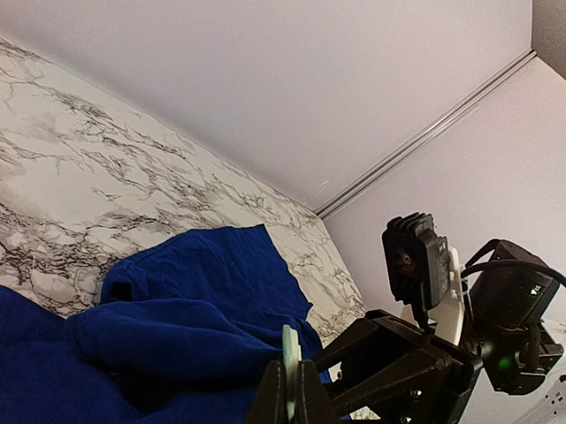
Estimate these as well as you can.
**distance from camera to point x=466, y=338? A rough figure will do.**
181 mm

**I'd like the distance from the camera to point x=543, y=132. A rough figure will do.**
619 mm

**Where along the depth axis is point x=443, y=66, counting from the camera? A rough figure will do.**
638 mm

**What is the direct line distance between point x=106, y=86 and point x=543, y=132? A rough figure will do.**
1054 mm

